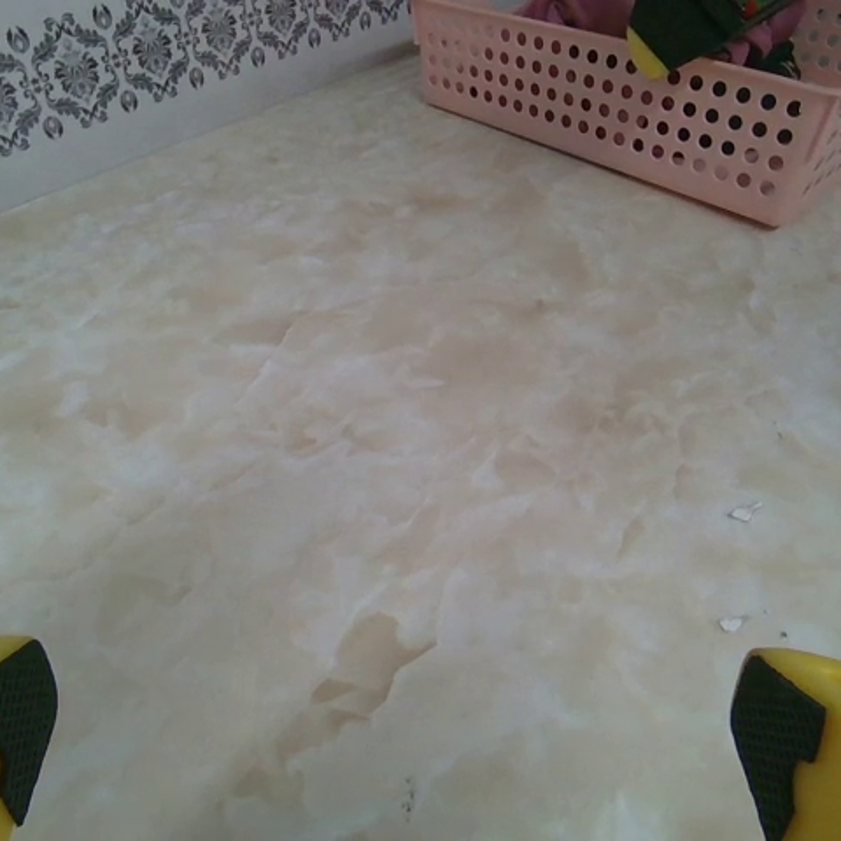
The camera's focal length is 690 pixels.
Query: Estimate how far the pink basket located at (x=659, y=106) sits to the left or right of the gripper tips. In inches, please. Digits only. Count right as positive.
Result: 6.5
Query: Moving forward 10 inches along where it's aimed, does the hand stay short of the pink basket located at (x=659, y=106)? True or false?
Result: true
